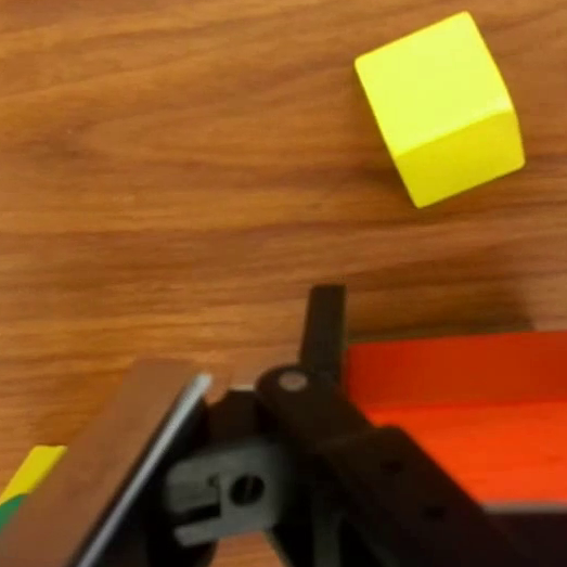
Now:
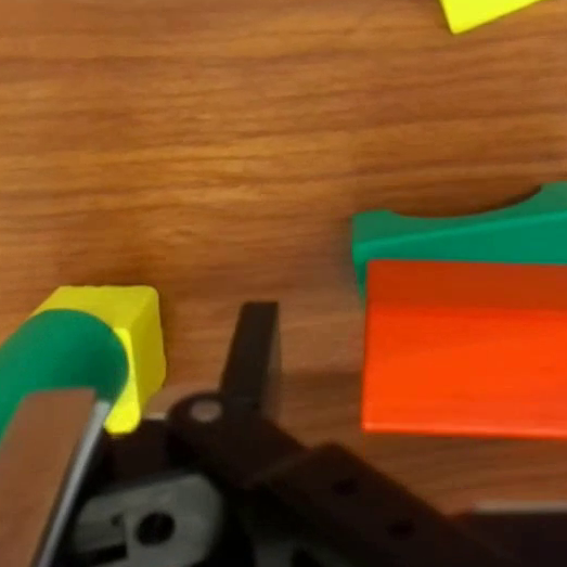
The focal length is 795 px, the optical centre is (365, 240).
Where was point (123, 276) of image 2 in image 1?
hidden
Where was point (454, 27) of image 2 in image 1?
[418, 203]
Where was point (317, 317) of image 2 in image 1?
hidden
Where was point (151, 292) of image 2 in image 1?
hidden
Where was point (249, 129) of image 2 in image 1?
[219, 298]
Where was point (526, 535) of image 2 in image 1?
on the gripper
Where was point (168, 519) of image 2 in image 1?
on the gripper
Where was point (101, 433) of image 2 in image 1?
on the gripper
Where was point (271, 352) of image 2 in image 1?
on the gripper
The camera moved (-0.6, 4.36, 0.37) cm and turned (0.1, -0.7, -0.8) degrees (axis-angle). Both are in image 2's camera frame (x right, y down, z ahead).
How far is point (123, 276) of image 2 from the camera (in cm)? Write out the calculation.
In image 1: hidden, so can't triangulate
Depth ≈ 21.6 cm
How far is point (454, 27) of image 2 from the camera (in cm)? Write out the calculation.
In image 1: (418, 203)
Lens distortion: small
Without the rotation = (418, 203) rotated by (-0.1, 0.7, 0.8) degrees = (428, 205)
Shift in y = 205 − 27 = 178 px
Pixels from centre = 205 − 240 = -35 px
Depth = (focal length × move down − pixels from centre × move ahead) ÷ shift = (795 × 4.36 − (-35) × 0.37) ÷ 178 = (3466.2 − (-12.95)) ÷ 178 = 3479.15 ÷ 178 = 19.5 cm
